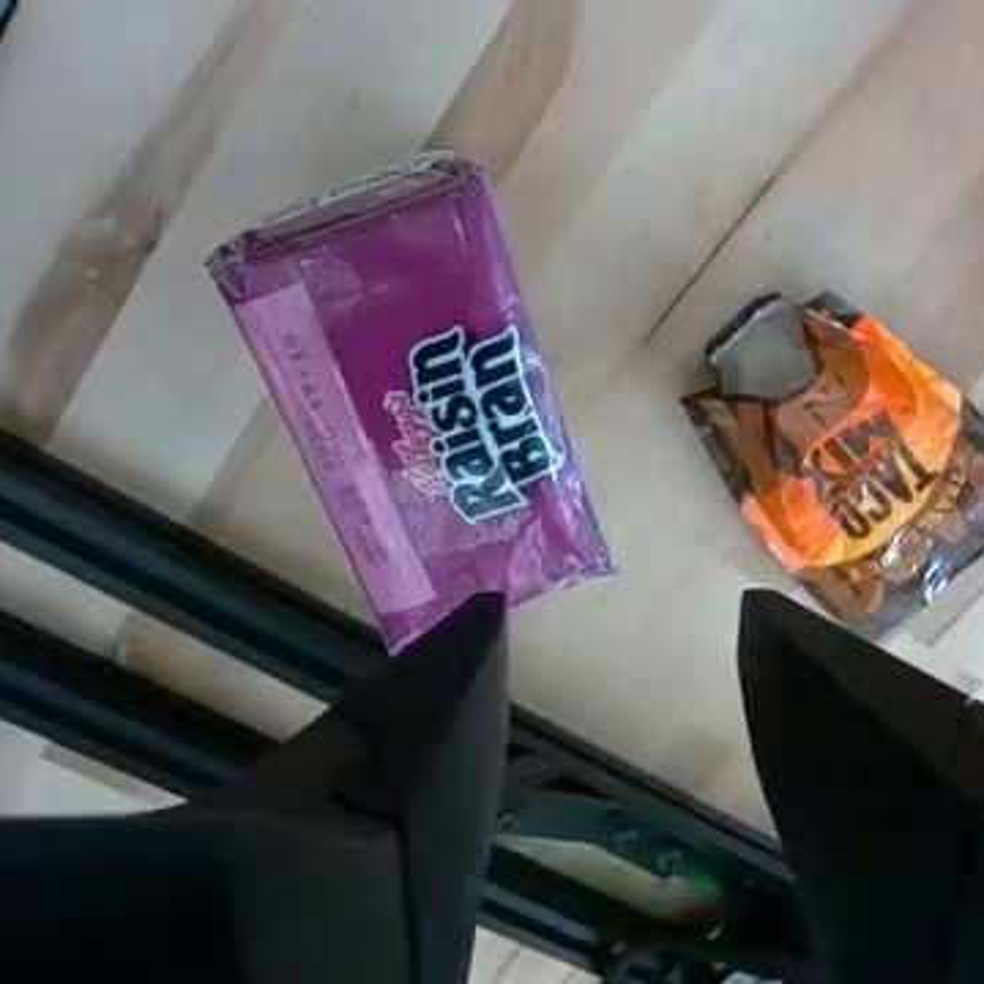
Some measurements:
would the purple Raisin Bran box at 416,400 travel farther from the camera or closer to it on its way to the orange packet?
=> farther
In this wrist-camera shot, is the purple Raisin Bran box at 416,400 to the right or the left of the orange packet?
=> left
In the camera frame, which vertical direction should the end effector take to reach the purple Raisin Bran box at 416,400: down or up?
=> up
